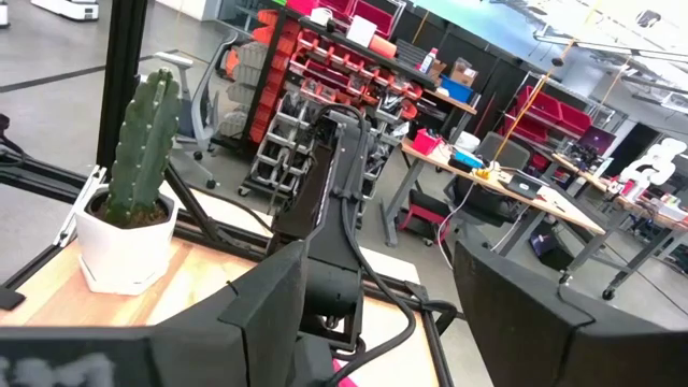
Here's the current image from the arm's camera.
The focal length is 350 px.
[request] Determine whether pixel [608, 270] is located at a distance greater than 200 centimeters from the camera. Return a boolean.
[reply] True
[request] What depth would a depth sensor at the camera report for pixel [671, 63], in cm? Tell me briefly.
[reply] 447 centimeters or so.
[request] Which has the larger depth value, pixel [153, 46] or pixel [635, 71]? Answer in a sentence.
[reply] Pixel [635, 71] is further away.
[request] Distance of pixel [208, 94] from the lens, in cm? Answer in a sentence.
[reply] It's 227 centimeters away.
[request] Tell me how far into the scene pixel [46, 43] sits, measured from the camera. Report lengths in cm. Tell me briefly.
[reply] 323 centimeters or so.
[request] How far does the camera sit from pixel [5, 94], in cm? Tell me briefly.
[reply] 232 centimeters, roughly.
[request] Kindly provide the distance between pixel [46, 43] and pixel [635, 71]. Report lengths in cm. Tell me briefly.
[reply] Just about 701 centimeters.
